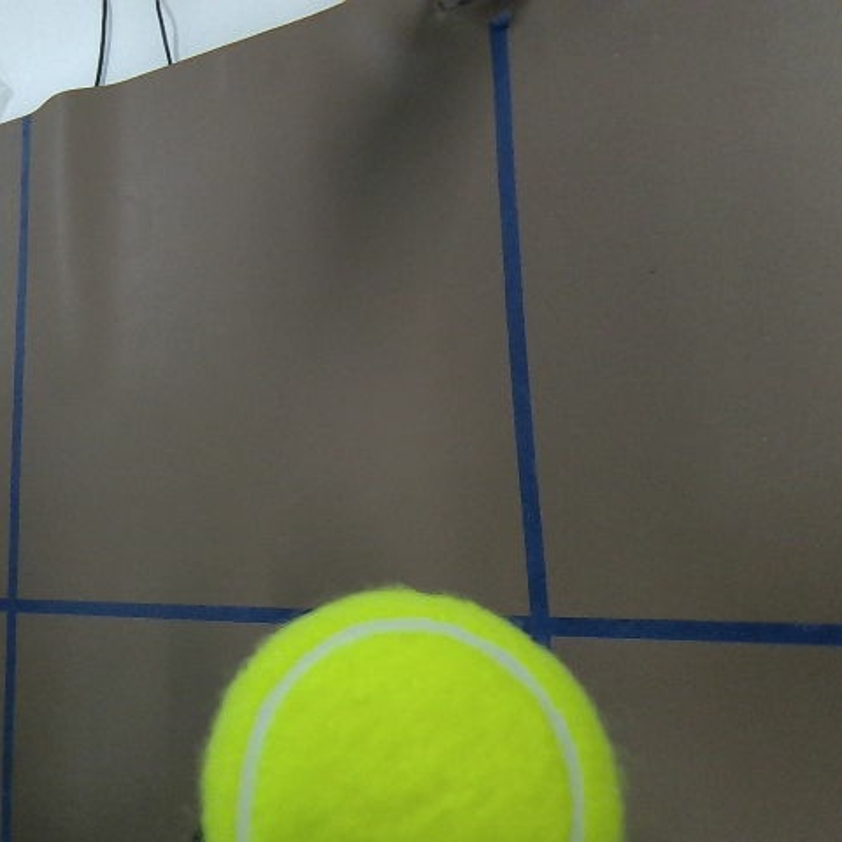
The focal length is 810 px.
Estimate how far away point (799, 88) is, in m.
0.419
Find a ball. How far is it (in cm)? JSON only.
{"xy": [395, 714], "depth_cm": 12.9}
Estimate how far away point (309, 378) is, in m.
0.537
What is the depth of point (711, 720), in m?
0.405
